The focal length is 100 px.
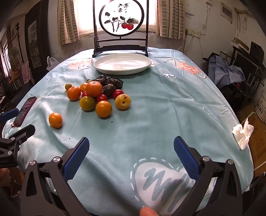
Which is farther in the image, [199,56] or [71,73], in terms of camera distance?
[199,56]

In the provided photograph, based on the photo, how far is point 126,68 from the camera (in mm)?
414

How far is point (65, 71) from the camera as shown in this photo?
1.476 ft

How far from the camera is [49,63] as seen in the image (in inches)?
36.30

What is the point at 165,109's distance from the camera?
0.245m

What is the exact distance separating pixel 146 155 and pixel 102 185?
90 millimetres

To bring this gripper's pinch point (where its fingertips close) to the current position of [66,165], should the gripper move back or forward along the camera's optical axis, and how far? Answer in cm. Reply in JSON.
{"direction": "back", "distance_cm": 7.1}

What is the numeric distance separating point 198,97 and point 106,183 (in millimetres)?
327

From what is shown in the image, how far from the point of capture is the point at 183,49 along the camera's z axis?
1006 mm

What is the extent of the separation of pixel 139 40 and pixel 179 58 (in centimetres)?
28.3

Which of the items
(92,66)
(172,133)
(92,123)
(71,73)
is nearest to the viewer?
(172,133)

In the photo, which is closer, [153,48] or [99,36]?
[153,48]

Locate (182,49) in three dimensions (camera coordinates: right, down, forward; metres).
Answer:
(0.626, -0.728, 1.004)

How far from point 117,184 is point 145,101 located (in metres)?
0.207

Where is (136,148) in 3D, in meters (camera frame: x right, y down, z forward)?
(0.009, 0.071, 0.174)

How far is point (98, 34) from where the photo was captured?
1014 millimetres

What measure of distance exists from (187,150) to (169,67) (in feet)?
1.393

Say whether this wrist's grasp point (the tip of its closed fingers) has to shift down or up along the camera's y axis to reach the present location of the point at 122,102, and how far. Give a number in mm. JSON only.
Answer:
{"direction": "up", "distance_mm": 51}

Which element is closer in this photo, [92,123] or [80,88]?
[92,123]

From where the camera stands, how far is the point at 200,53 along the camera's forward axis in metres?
0.991

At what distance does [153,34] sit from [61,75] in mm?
1112

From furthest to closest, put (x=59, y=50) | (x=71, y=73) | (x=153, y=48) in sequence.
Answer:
(x=59, y=50)
(x=153, y=48)
(x=71, y=73)

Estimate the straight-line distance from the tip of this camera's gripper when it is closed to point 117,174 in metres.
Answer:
0.068

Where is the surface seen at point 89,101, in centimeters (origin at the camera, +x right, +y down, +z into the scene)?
(-10.3, -1.8, 23.3)

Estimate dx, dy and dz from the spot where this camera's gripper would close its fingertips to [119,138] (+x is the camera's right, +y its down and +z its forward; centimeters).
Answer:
(-2.6, 2.2, 6.2)

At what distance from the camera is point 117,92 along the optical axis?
26.8 centimetres

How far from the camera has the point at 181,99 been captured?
0.265 metres
